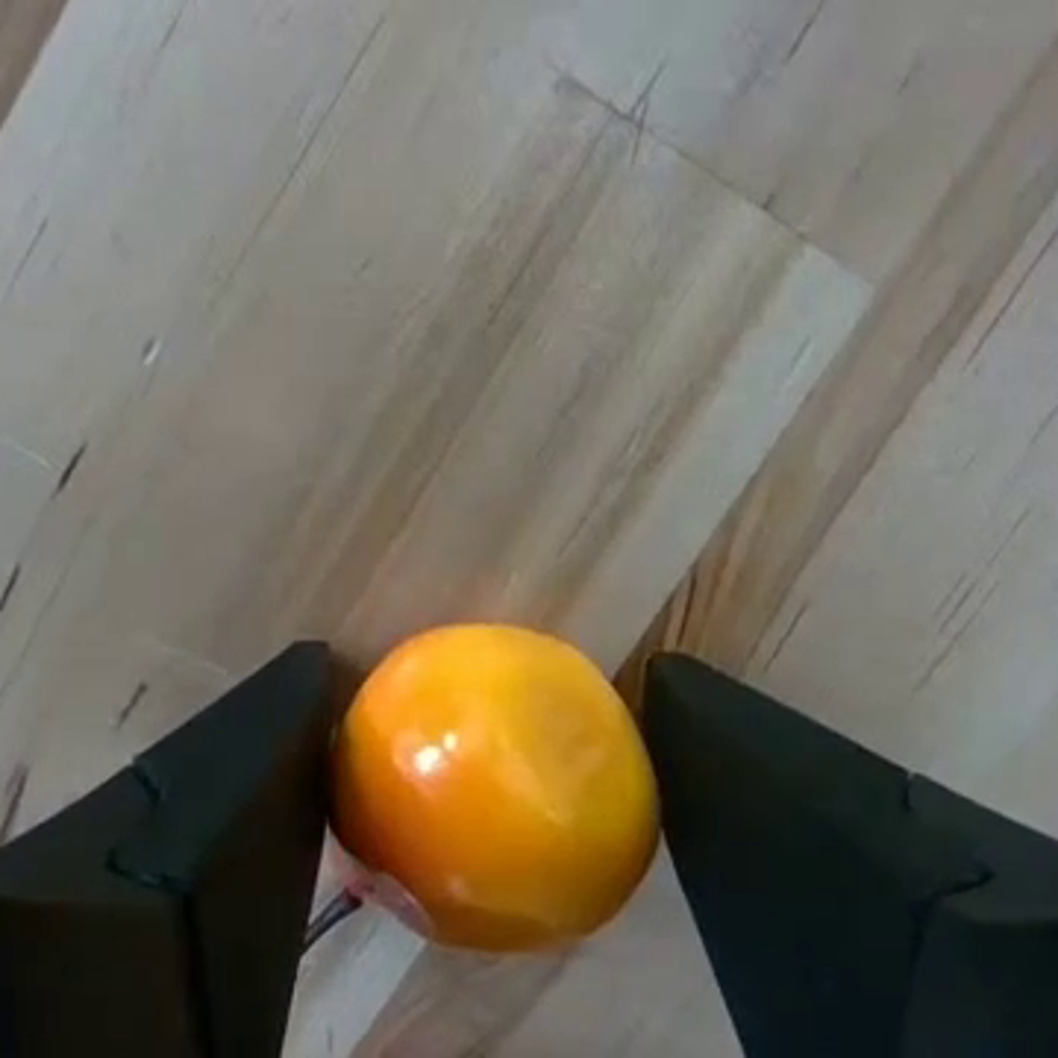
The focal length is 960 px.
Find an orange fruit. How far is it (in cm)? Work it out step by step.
Location: (492, 765)
Edge pixels: (495, 627), (495, 950)
Apparent size = 950 - 627 = 323 px
Real size: about 2.7 cm
Distance from the camera = focal length * real size / apparent size = 960 * 2.7 / 323 = 8.0 cm
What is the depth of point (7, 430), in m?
0.092
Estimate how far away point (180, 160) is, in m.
0.086
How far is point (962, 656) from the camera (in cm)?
9.4
